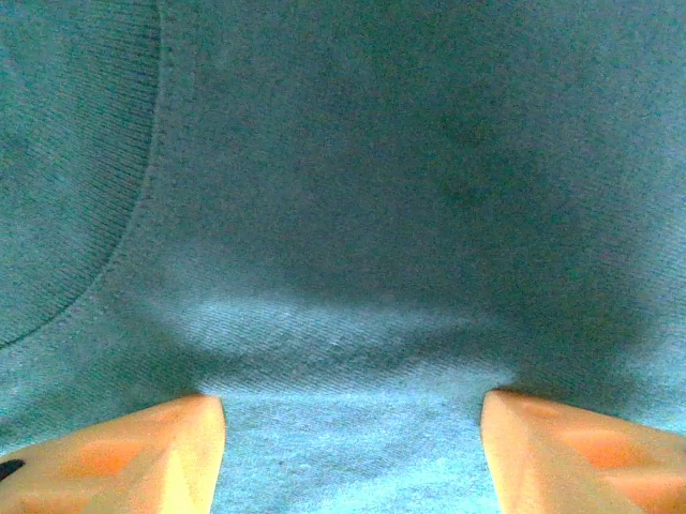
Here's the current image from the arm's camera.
Using depth, how far is the point at (339, 256) from the point at (315, 285)? In mm, please. Format: JSON
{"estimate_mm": 8}
What's the depth of the point at (315, 285) in this frame? In mm, please. Format: JSON
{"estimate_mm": 80}
The point at (261, 241) — depth? In mm, please. Format: JSON
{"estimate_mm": 76}
how far is the point at (235, 163) from the point at (474, 307) in real life
In mm, please. Format: JSON
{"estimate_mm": 51}
How far off is the point at (266, 216) from whoever took this picture? In mm, please. Format: JSON
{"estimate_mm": 74}
Give the depth of the point at (460, 395) relative to the camera. In mm, please. Format: JSON
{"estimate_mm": 89}
